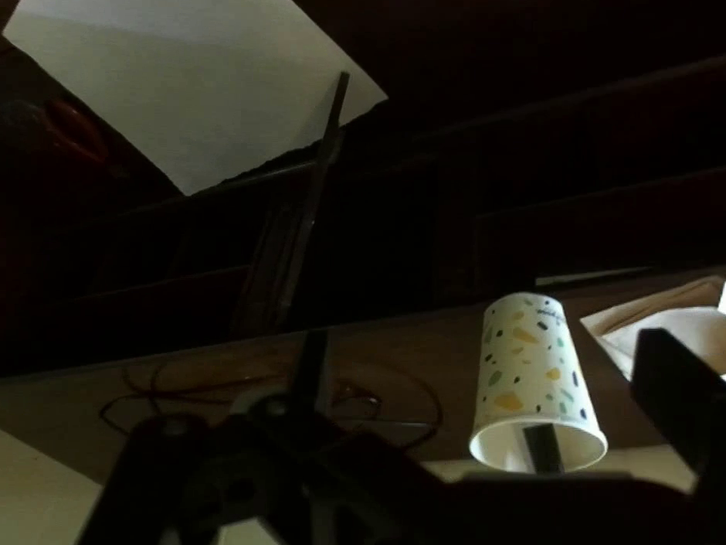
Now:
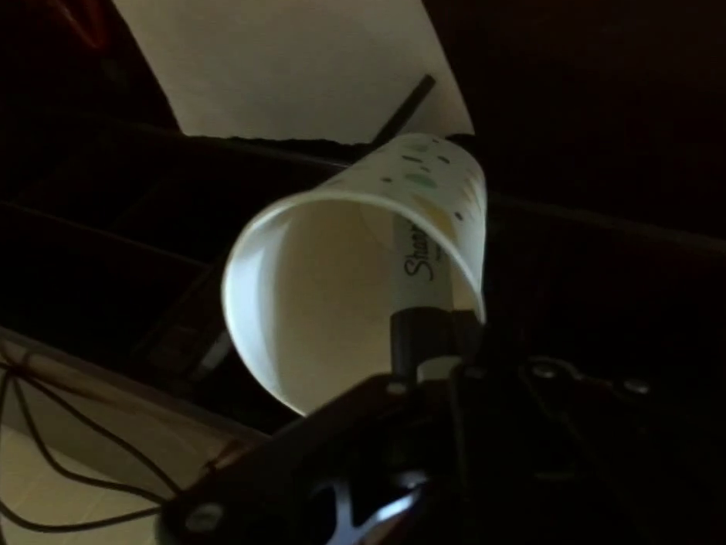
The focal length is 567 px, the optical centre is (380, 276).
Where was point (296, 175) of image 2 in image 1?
[279, 185]
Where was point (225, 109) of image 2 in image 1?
[210, 162]
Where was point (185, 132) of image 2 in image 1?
[185, 194]
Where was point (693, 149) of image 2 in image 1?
[526, 44]
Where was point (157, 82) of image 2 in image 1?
[153, 165]
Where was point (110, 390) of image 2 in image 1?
[226, 359]
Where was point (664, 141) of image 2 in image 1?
[507, 48]
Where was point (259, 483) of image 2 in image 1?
on the gripper
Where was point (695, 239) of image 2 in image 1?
[558, 102]
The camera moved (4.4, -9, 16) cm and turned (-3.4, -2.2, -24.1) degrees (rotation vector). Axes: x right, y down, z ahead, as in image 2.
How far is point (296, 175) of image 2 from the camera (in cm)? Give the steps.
Match in image 1: (279, 185)
Lens distortion: small
With the camera's turn undone = (279, 185) rotated by (3.4, 2.2, 24.1) degrees = (353, 122)
Parallax in x = 353 − 296 = 57 px
Pixels from centre = 353 − 380 = -27 px
Depth = (focal length × move right − pixels from centre × move ahead) ÷ parallax = (567 × 4.4 − (-27) × 16) ÷ 57 = (2494.8 − (-432)) ÷ 57 = 2926.8 ÷ 57 = 51.3 cm
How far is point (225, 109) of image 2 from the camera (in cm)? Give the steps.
Match in image 1: (210, 162)
Lens distortion: small
With the camera's turn undone = (210, 162) rotated by (3.4, 2.2, 24.1) degrees = (299, 73)
Parallax in x = 299 − 225 = 74 px
Pixels from centre = 299 − 380 = -81 px
Depth = (focal length × move right − pixels from centre × move ahead) ÷ parallax = (567 × 4.4 − (-81) × 16) ÷ 74 = (2494.8 − (-1296)) ÷ 74 = 3790.8 ÷ 74 = 51.2 cm
